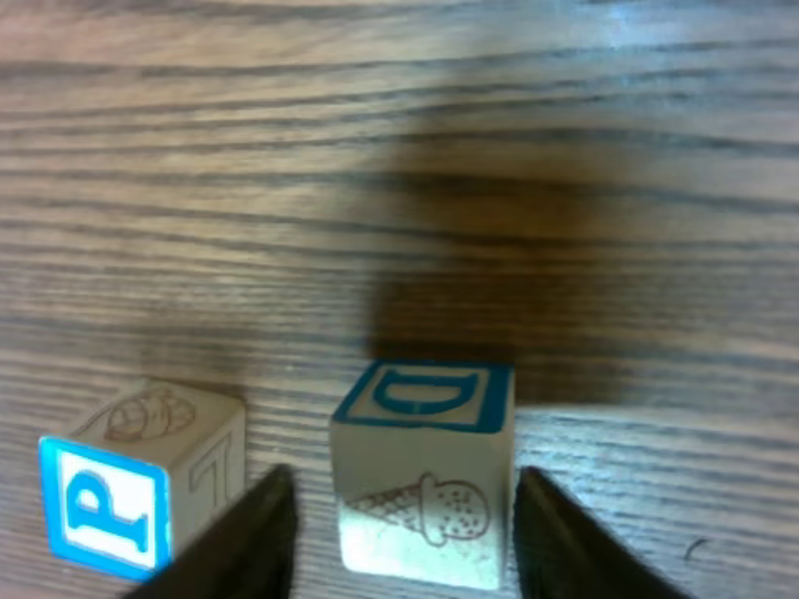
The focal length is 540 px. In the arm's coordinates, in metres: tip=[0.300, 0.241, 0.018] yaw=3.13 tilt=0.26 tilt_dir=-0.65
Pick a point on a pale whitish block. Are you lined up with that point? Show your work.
Pale whitish block: pixel (425, 416)
Going straight down, the gripper lands at: (401, 495)
Gap right in the picture ≈ 0.004 m
Gap up in the picture ≈ 0.015 m
Picture right, in the arm's axes = (cos(yaw), sin(yaw)) = (cos(3.13), sin(3.13)) = (-1.000, 0.012)
Picture up, in the arm's axes = (-sin(yaw), cos(yaw)) = (-0.012, -1.000)
Move = gap right * picture right + gap up * picture up = 0.004 * (-1.000, 0.012) + 0.015 * (-0.012, -1.000) = (-0.004, -0.015) m
Target = tip + move = (0.300, 0.241) + (-0.004, -0.015) = (0.296, 0.226) m
Distance to move = sqrt((-0.004)^2 + (-0.015)^2) = 0.016 m
Lined up (within 0.02 m)? 0.016 < 0.02, so yes
